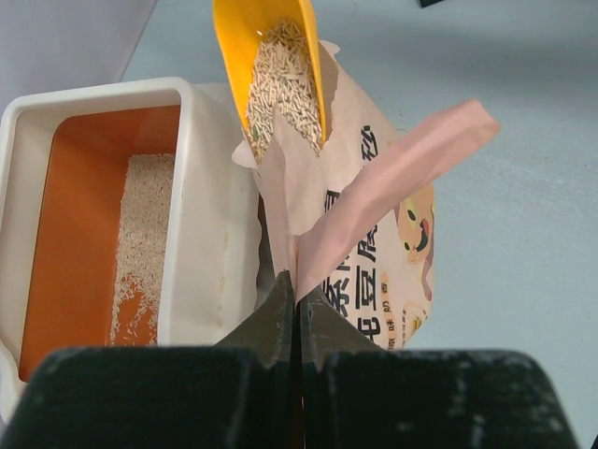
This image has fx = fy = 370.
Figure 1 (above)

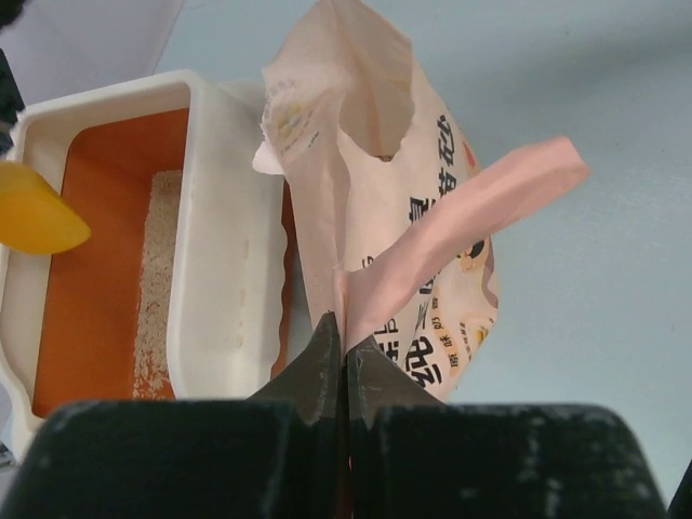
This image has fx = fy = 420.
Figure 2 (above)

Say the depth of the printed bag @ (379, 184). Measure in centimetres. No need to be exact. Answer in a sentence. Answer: The distance between the camera and the printed bag @ (379, 184) comes out to 16cm.
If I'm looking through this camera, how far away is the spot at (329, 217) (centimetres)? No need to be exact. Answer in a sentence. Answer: The depth of the spot at (329, 217) is 15cm.
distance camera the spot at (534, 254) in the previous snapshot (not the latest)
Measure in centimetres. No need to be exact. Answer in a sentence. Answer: The camera depth at the spot at (534, 254) in the previous snapshot (not the latest) is 35cm.
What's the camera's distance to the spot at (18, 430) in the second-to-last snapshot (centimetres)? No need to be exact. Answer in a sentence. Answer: The estimated depth of the spot at (18, 430) in the second-to-last snapshot from the camera is 3cm.
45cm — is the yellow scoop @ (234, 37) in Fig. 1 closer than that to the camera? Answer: yes
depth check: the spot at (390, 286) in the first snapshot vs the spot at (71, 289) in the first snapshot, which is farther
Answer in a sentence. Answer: Between the spot at (390, 286) in the first snapshot and the spot at (71, 289) in the first snapshot, the more distant from the lens is the spot at (71, 289) in the first snapshot.
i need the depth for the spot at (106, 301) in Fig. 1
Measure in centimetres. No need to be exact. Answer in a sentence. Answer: Along the camera's viewing axis, the spot at (106, 301) in Fig. 1 is 49cm out.
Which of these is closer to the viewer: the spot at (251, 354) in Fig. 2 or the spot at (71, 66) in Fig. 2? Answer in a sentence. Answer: Between the spot at (251, 354) in Fig. 2 and the spot at (71, 66) in Fig. 2, the one more in the foreground is the spot at (251, 354) in Fig. 2.
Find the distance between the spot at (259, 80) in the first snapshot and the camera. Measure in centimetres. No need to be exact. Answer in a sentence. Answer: The z-distance from the camera to the spot at (259, 80) in the first snapshot is 21cm.
